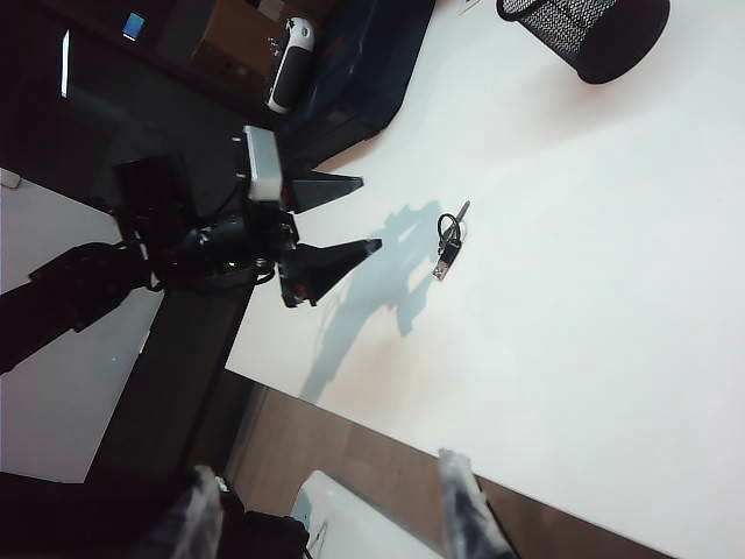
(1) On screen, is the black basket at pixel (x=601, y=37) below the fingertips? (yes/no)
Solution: No
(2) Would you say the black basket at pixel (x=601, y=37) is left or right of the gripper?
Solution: Right!
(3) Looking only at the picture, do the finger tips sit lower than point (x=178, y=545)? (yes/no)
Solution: No
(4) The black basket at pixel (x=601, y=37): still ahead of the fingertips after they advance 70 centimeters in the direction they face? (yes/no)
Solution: no
